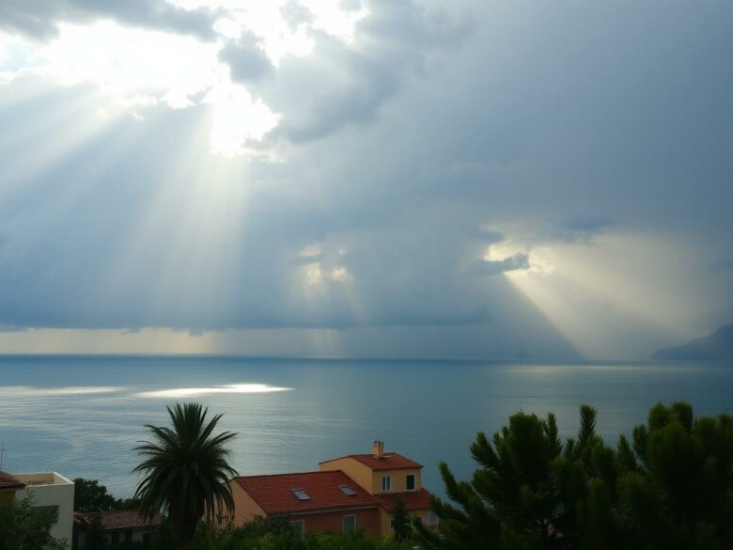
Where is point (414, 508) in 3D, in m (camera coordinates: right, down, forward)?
(2.74, 13.33, 38.39)

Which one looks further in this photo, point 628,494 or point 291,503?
point 291,503

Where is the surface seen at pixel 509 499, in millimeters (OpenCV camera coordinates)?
(2623, 4132, 12422)

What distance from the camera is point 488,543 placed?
1237 cm

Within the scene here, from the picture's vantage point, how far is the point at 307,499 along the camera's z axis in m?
36.1

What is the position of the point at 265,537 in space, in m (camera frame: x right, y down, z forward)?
(-2.68, 6.94, 17.60)

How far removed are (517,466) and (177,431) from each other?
69.5 ft

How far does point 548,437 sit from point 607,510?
90.8 inches

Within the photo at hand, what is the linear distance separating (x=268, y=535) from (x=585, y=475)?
9.28m

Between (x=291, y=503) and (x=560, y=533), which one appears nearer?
(x=560, y=533)

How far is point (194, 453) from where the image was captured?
1152 inches

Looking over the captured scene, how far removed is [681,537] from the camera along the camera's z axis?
10.1 m

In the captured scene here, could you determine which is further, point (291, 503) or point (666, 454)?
point (291, 503)

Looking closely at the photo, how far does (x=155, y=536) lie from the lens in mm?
32438

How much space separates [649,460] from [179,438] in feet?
76.5

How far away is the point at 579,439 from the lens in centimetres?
1416

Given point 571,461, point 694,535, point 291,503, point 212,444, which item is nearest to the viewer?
point 694,535

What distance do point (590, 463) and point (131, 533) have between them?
39.3 meters

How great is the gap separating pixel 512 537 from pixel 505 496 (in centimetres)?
108

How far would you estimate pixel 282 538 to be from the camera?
16954mm

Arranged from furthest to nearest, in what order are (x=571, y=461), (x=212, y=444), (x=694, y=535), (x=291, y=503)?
(x=291, y=503) > (x=212, y=444) > (x=571, y=461) > (x=694, y=535)

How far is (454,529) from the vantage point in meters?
12.9

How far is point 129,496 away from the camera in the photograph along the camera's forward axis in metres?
72.4
